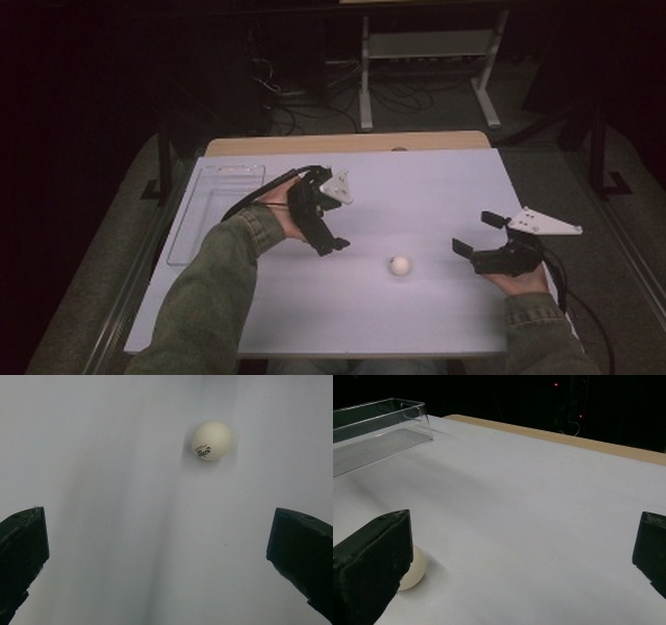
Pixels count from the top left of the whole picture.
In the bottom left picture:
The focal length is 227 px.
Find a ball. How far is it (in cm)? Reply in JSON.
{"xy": [211, 439], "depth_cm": 21.6}
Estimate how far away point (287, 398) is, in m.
0.25
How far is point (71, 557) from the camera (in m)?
0.26
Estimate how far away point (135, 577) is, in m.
0.23
